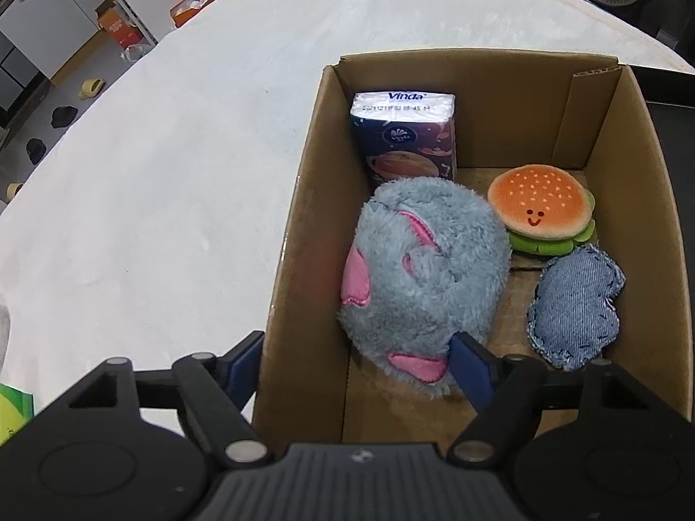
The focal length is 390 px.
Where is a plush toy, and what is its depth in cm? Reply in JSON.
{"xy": [427, 265], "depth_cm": 15.7}
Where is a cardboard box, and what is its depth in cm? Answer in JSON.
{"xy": [581, 118], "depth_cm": 18.3}
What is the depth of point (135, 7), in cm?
105.0
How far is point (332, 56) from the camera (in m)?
0.35
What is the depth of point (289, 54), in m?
0.37
